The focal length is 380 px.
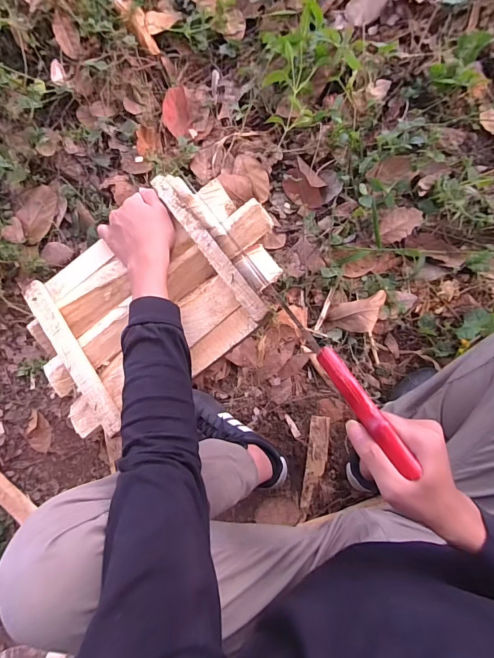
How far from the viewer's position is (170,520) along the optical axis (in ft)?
1.08

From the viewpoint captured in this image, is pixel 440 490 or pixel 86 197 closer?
pixel 440 490

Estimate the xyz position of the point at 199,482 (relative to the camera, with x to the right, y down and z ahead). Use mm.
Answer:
(-50, 162, 397)

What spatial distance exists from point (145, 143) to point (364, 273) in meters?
0.54

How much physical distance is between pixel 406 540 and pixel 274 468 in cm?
28.6

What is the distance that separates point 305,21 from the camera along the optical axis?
27.31 inches

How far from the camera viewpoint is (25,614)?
30.8cm

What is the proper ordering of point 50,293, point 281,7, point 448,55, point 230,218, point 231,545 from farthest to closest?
point 281,7
point 448,55
point 50,293
point 230,218
point 231,545

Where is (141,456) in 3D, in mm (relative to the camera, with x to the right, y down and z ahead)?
(-108, 130, 383)

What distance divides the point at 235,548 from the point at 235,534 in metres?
0.03

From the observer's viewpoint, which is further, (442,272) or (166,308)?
(442,272)

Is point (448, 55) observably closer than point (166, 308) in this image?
No

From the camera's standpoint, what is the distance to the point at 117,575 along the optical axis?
0.970 ft

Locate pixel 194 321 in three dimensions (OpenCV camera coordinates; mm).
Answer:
(-69, -9, 493)

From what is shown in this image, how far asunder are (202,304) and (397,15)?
807 millimetres

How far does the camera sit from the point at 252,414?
78.2 cm

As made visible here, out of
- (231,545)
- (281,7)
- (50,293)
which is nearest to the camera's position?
(231,545)

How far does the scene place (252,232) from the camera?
0.50 m

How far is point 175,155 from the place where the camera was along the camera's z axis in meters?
0.80

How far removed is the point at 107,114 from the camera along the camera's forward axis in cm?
82.0

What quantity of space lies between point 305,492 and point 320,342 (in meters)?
0.31

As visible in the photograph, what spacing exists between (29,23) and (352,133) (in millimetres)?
707

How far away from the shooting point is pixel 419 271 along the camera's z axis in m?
0.75
